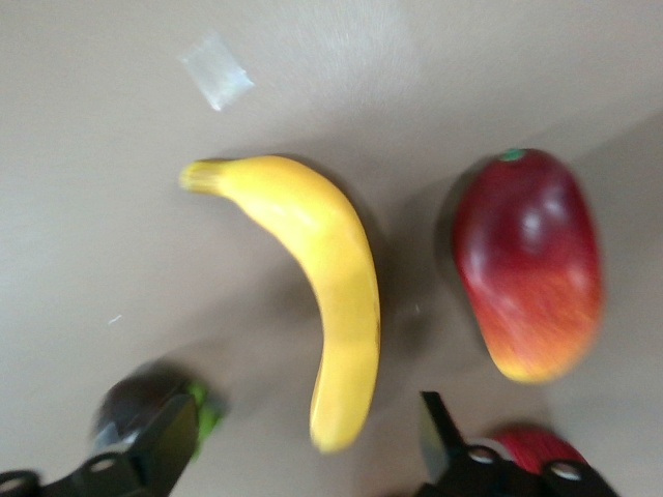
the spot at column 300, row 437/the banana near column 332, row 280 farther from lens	the spot at column 300, row 437
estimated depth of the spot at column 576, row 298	17.2 centimetres
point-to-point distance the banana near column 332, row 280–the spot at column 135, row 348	14.7 centimetres
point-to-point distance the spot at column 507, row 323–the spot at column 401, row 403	10.9 centimetres
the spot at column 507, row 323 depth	18.6 centimetres
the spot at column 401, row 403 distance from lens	26.4 centimetres
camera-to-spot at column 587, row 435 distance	26.9 centimetres
